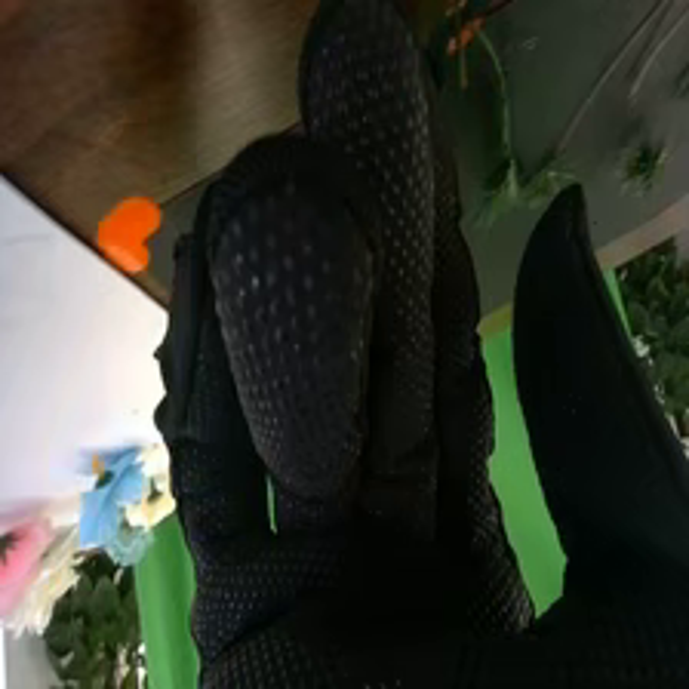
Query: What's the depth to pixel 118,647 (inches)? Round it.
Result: 100 in
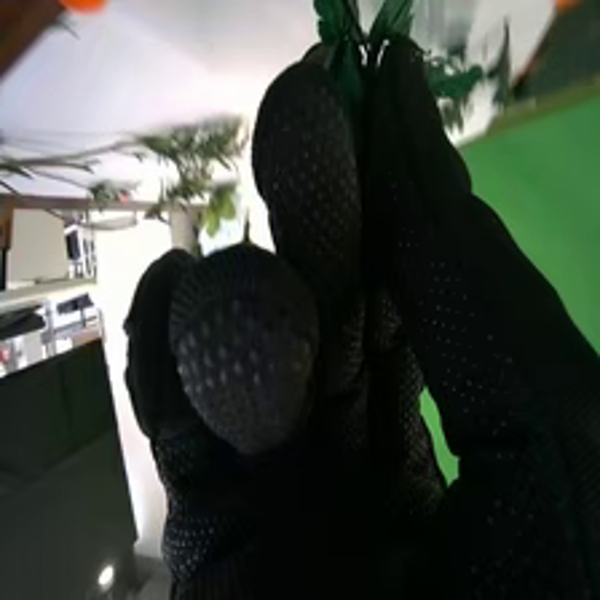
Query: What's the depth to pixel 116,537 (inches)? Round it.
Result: 33 in
